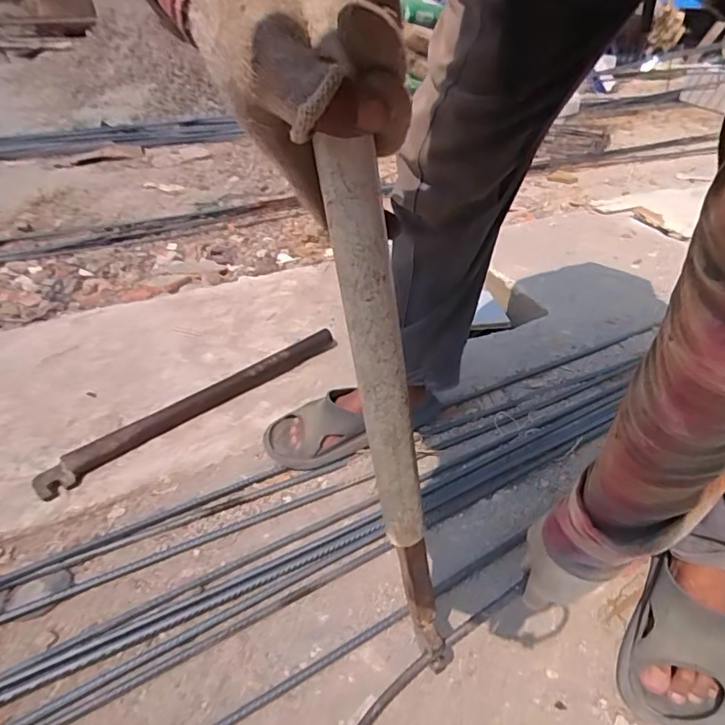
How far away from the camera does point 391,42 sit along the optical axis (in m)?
0.248

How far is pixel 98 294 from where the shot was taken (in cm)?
123.6

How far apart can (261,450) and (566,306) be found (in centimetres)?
65.9

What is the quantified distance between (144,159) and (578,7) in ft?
5.991

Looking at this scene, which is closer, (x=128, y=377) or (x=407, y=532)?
(x=407, y=532)

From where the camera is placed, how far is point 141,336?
996mm

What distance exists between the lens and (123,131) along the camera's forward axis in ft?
7.299

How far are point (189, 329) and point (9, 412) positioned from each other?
292 millimetres

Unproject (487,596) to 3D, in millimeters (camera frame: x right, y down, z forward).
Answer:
(140, 257, 531)

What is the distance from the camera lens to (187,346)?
95.4 centimetres

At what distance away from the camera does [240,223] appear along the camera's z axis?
154.9 cm

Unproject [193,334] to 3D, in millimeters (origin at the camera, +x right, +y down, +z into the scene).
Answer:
(-287, -43, 992)

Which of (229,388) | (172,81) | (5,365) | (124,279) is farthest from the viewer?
(172,81)

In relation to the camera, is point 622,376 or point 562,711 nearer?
point 562,711

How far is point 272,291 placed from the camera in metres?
1.136

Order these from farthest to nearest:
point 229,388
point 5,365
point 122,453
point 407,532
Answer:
point 5,365 → point 229,388 → point 122,453 → point 407,532

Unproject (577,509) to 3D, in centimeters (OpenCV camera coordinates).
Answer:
(16.4, 11.2, 36.1)

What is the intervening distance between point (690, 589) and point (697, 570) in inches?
0.77

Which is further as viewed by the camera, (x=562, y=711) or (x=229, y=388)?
(x=229, y=388)

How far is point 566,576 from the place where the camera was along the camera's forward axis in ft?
1.327

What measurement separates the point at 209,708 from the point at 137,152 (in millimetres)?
1970

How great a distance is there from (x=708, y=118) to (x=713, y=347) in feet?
8.927

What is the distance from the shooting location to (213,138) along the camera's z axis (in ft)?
7.067
